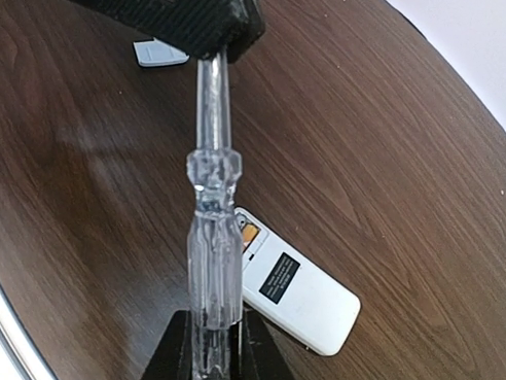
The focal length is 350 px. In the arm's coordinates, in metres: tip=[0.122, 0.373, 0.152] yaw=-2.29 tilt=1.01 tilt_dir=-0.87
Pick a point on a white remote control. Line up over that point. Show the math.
White remote control: at (284, 285)
Where the gripper would land: (216, 326)
Error right in the image ~ 0.081 m
Error up in the image ~ 0.035 m
Image right, in the arm's axes = (cos(yaw), sin(yaw)) = (cos(-2.29), sin(-2.29)) = (-0.659, -0.752)
Image up, in the arm's axes = (-sin(yaw), cos(yaw)) = (0.752, -0.659)
Move = error right * image right + error up * image up = 0.081 * (-0.659, -0.752) + 0.035 * (0.752, -0.659) = (-0.027, -0.084) m
New position = tip + move = (0.122, 0.373) + (-0.027, -0.084) = (0.095, 0.289) m
Distance to move = sqrt((-0.027)**2 + (-0.084)**2) = 0.088 m
Lined up before the move (within 0.02 m)? 0.088 >= 0.02, so no
